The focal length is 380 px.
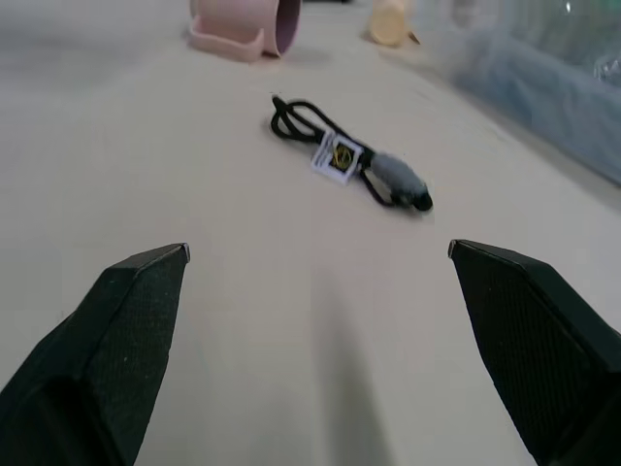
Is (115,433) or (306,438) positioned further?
(306,438)

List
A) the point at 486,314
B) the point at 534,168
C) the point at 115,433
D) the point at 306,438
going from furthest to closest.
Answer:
the point at 534,168
the point at 306,438
the point at 486,314
the point at 115,433

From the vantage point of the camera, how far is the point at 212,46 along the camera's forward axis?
386mm

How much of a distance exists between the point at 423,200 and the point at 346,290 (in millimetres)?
82

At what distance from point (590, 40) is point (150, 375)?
42.0cm

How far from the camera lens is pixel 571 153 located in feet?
1.156

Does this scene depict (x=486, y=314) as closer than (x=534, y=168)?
Yes

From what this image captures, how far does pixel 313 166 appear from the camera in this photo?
25.5 cm

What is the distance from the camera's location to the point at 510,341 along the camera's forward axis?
0.075 meters

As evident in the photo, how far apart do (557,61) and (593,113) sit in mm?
63

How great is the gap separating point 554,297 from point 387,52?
1.678 ft

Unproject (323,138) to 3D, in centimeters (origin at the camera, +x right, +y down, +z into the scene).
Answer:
(1.1, -6.2, 25.3)

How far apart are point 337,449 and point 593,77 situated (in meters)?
0.370

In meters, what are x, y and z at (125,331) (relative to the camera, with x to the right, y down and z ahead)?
(-0.031, 0.017, 0.066)

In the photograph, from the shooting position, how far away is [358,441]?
4.99 inches

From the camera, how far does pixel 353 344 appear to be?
0.511 ft

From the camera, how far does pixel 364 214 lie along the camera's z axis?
0.226 meters

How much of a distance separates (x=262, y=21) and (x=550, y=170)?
0.951ft

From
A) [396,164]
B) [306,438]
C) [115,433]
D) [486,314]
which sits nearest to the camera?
[115,433]

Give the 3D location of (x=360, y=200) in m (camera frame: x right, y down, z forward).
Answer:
(0.033, -0.019, 0.236)

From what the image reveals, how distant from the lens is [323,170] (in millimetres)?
253

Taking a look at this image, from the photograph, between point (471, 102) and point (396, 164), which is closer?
point (396, 164)

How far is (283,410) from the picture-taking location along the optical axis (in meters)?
0.130
